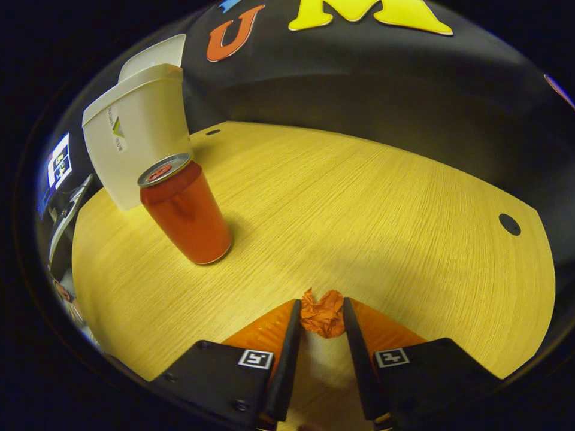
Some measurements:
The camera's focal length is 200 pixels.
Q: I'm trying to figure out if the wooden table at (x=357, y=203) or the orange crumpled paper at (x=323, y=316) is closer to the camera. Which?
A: It's the orange crumpled paper.
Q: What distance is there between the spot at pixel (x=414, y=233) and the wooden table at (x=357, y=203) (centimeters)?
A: The distance is about 7.8 cm.
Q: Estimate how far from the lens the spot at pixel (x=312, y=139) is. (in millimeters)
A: Around 395 mm.
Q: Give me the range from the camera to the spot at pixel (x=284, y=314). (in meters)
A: About 0.114 m from the camera.
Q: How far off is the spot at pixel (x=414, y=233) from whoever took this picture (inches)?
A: The depth is 6.7 in.
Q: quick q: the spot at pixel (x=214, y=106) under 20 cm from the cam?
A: no
